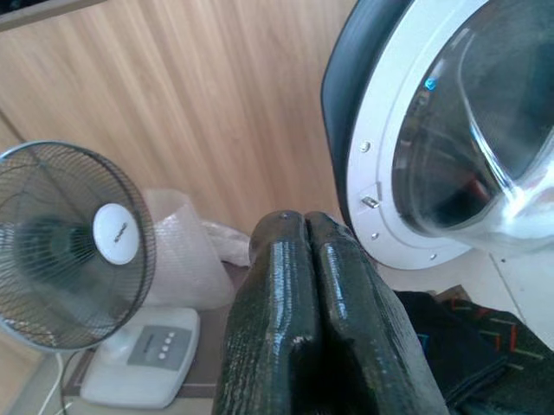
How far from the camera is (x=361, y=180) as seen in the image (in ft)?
1.340

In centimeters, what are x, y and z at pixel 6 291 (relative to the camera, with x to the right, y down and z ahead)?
(-36.6, 11.5, 47.0)

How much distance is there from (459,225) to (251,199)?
59.7 centimetres

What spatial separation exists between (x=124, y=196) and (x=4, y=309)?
254mm

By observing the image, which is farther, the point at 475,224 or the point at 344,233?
the point at 475,224

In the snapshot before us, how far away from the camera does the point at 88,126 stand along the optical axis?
0.856m

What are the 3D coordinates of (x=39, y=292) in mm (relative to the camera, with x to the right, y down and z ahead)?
(-363, 131, 528)

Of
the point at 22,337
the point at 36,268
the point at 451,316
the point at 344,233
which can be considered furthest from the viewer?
the point at 36,268

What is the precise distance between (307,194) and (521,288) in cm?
52.5

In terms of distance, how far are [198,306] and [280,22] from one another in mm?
678

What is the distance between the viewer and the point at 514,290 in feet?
2.550

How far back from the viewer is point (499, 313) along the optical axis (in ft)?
1.167

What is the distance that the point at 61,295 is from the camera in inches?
21.97

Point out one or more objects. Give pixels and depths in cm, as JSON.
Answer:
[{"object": "crumpled plastic bag", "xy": [186, 251], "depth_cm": 81.5}]

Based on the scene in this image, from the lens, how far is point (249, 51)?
0.703 m

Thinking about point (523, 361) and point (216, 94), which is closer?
point (523, 361)

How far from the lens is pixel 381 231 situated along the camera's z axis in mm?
471

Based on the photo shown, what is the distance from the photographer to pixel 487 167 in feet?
1.231
